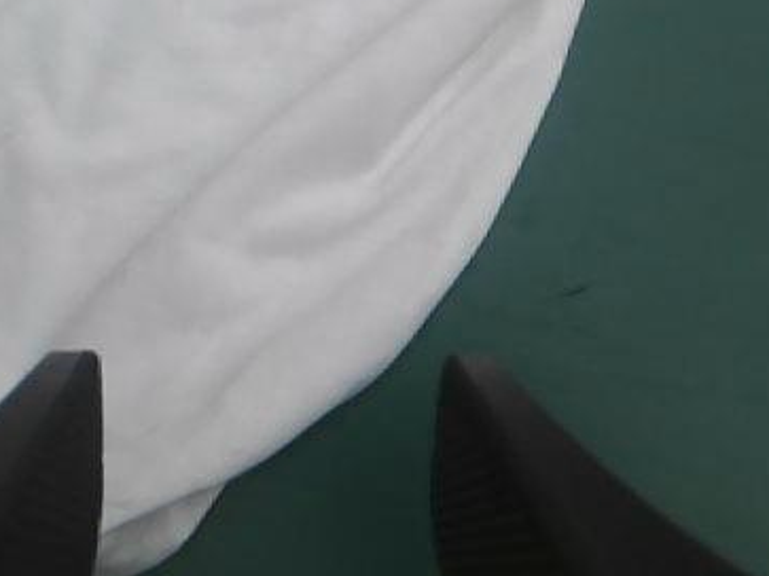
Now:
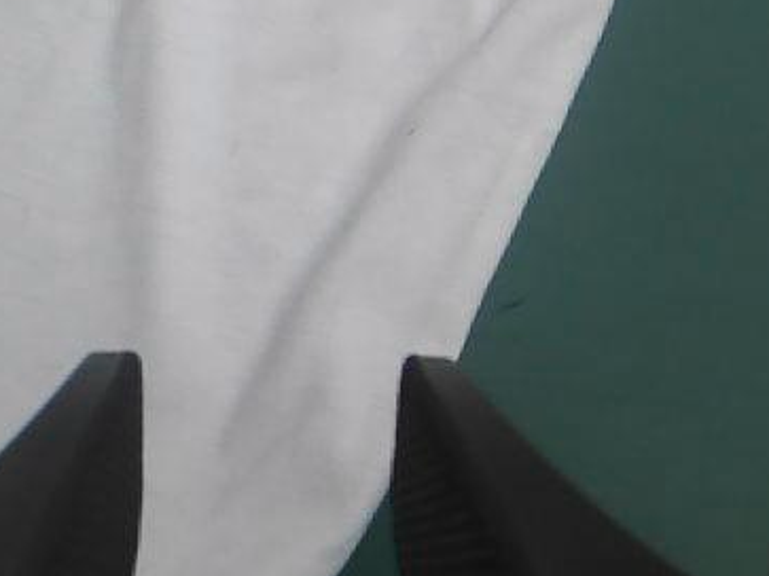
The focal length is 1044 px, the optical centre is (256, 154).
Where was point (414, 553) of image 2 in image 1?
on the gripper
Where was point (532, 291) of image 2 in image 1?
[597, 276]
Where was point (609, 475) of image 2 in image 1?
[678, 471]
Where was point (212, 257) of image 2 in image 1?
[260, 239]
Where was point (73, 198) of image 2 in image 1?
[117, 178]
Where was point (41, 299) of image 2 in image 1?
[86, 282]
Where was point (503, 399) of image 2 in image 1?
[564, 389]
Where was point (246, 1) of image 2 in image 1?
out of view
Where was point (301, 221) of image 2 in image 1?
[352, 202]
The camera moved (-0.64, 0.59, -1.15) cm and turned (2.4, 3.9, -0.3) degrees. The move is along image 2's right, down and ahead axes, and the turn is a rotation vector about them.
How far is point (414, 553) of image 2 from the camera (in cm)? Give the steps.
Match in image 1: it moves with the camera, so can't triangulate
Depth by eye ≈ 10.8 cm
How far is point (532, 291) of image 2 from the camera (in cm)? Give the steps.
Match in image 1: (597, 276)
Lens distortion: small
Without the rotation = (597, 276) rotated by (-2.4, -3.9, 0.3) degrees = (521, 319)
Disparity in y = 319 - 291 = 28 px
Pixels from centre = 319 - 154 = 165 px
Depth = (focal length · move down - pixels from centre · move ahead) / disparity = (1044 · 0.59 - 165 · (-1.15)) / 28 = (615.96 - (-189.75)) / 28 = 805.71 / 28 = 28.8 cm
